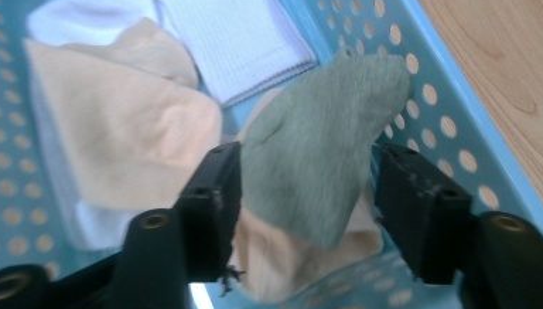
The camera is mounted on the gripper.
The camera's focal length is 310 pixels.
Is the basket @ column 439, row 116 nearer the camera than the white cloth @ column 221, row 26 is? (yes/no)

yes

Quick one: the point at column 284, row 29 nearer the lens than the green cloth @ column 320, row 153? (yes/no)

no

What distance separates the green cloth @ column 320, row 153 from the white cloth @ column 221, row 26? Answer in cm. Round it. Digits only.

12

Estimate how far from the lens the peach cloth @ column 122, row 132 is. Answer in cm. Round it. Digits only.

18

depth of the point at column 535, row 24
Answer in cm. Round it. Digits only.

20

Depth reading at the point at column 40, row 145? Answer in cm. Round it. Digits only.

19

